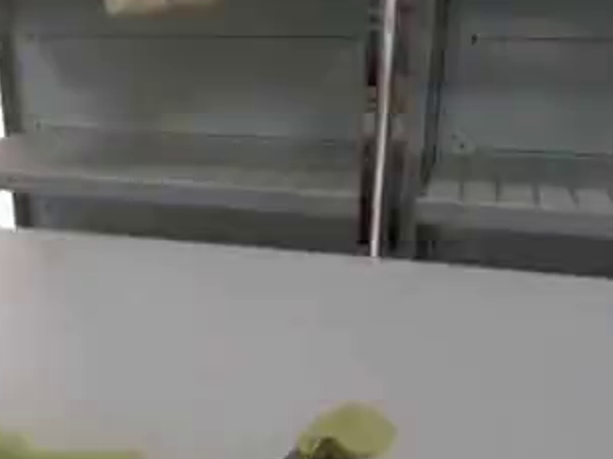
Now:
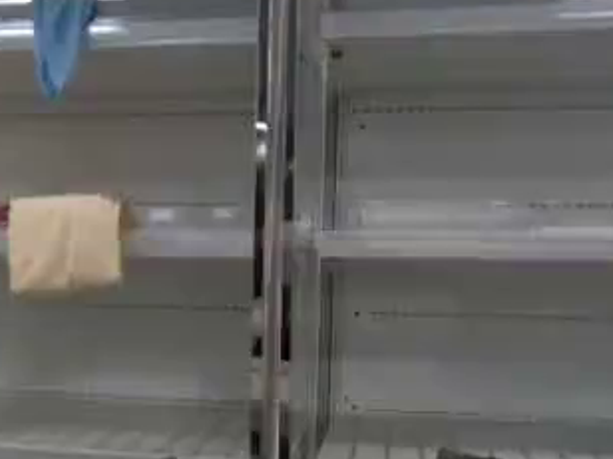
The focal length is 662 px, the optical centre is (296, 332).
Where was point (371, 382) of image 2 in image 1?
[484, 118]
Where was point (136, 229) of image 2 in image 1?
out of view
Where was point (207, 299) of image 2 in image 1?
[310, 24]
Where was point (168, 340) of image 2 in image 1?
[268, 73]
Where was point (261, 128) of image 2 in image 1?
out of view
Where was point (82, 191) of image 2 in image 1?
out of view
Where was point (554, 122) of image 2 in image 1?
out of view
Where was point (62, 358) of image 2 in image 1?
[161, 94]
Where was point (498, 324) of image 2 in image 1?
out of view
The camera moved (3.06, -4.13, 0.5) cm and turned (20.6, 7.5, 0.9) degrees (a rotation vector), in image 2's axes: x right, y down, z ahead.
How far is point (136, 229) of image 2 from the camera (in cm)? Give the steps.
In image 1: out of view, so can't triangulate
Depth ≈ 109.9 cm
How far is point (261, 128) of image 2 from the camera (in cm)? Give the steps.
In image 1: out of view, so can't triangulate
Depth ≈ 91.2 cm
